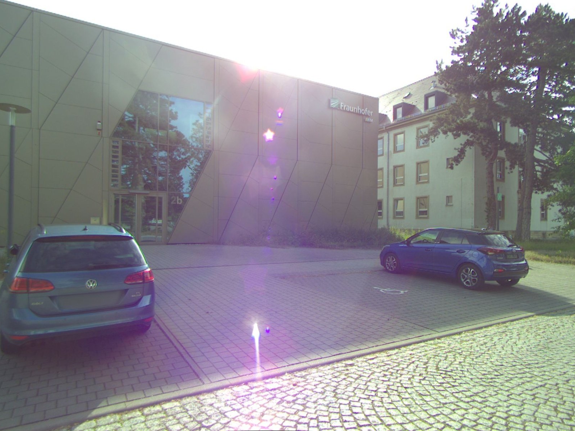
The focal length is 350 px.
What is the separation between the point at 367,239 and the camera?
66.1ft

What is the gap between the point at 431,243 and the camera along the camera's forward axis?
10.0 meters

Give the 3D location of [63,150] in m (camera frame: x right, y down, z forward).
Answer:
(-9.97, -2.78, 15.31)

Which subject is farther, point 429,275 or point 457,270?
point 429,275

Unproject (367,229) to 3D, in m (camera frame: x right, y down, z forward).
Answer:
(4.75, 0.81, 21.36)

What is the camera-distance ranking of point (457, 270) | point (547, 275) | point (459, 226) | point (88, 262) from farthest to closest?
point (459, 226) > point (547, 275) > point (457, 270) > point (88, 262)

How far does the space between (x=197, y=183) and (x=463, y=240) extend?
44.0 feet

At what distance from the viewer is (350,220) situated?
24583 mm

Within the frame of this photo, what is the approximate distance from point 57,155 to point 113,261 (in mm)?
14176

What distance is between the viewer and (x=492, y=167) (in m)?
34.1

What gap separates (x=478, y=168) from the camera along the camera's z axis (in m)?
32.8

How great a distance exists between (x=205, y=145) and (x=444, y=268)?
44.6 feet

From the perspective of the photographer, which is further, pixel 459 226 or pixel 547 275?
pixel 459 226

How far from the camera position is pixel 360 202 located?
25.0 m

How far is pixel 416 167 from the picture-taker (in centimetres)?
3724

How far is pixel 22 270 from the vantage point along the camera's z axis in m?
3.51

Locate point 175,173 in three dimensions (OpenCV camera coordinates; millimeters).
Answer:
(-14192, -5060, 44033)

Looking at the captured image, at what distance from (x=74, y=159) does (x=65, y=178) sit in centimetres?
90

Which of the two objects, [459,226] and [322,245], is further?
[459,226]

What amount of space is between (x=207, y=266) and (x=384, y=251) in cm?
567

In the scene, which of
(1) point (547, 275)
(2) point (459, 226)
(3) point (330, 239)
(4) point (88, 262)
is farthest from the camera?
(2) point (459, 226)

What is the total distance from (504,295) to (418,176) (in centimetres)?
3147

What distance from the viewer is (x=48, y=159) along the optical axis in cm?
1497
